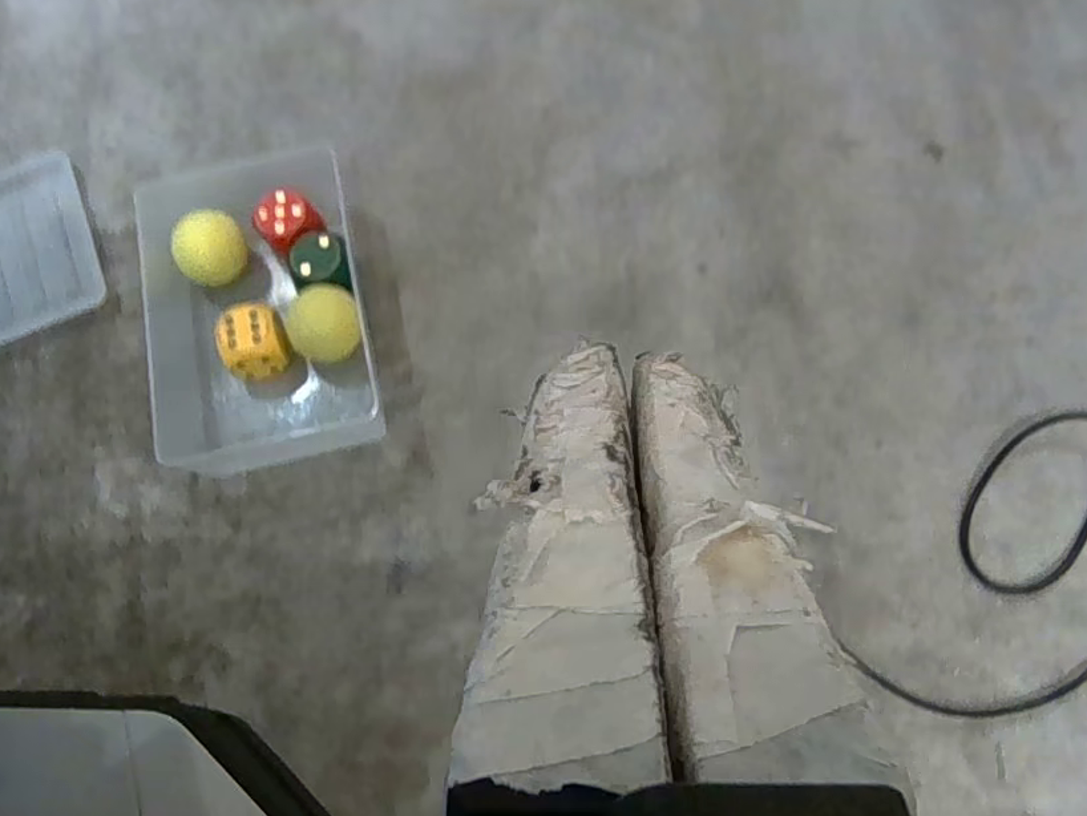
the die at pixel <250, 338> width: 5.7 cm
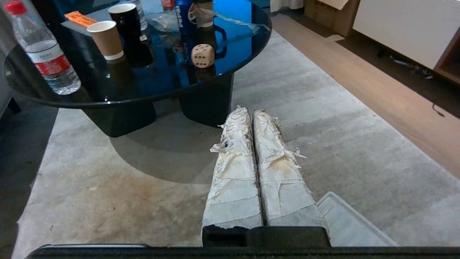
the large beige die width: 6.2 cm
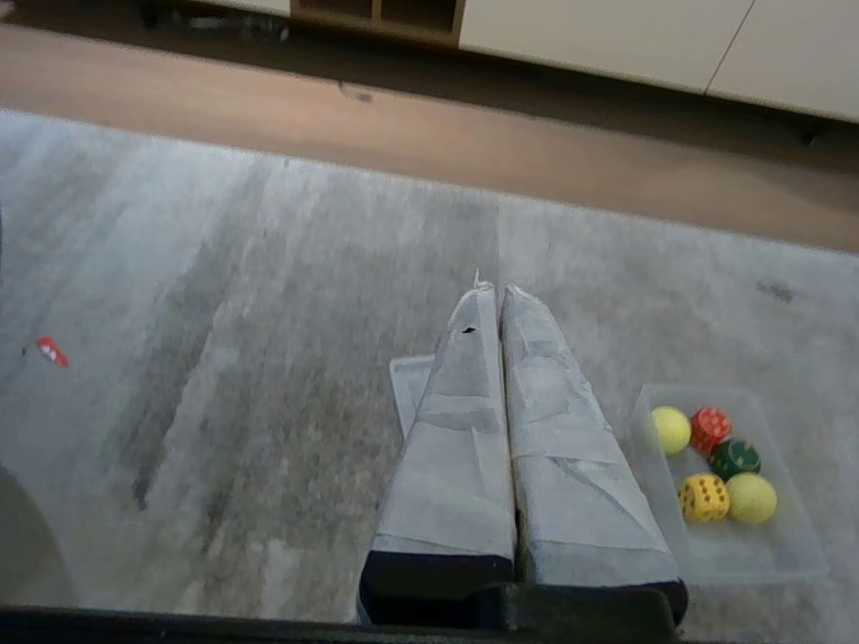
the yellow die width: 6.0 cm
